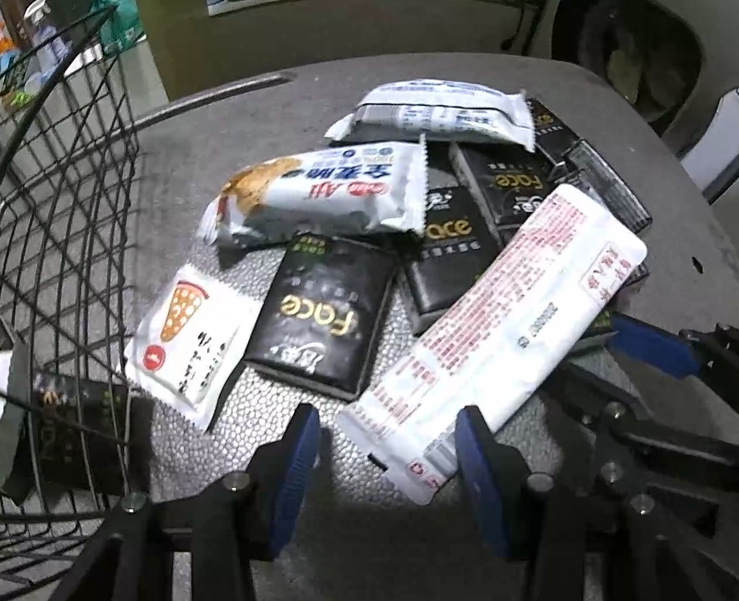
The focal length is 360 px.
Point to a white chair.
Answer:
[711,39]

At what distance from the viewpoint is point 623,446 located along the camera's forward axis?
0.086 m

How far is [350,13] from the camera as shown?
0.598 metres

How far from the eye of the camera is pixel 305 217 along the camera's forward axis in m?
0.151

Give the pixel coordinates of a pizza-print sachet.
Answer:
(191, 343)

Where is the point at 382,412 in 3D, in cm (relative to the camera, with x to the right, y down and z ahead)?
(0.5, 4.4, 13.5)

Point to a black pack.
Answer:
(75,430)

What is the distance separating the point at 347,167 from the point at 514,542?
148 mm

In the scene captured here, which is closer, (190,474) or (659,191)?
(190,474)

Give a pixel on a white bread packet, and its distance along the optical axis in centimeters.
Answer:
(326,197), 14.2 centimeters

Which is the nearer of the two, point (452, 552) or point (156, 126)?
point (452, 552)

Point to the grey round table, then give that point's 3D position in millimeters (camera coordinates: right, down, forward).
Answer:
(250, 115), at (-86, -133, 224)

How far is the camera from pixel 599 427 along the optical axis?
100 mm

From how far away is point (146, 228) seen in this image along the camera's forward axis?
0.598ft

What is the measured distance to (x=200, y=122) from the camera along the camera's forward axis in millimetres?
222

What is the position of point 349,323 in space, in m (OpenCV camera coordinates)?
(-0.008, 0.009, 0.139)

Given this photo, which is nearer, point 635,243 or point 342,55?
point 635,243

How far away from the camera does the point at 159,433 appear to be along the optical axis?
0.136 m

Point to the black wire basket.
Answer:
(39, 214)

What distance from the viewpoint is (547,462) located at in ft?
0.448

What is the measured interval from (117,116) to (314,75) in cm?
15.8

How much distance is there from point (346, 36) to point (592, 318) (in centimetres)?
81.4

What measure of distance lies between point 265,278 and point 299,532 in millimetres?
117
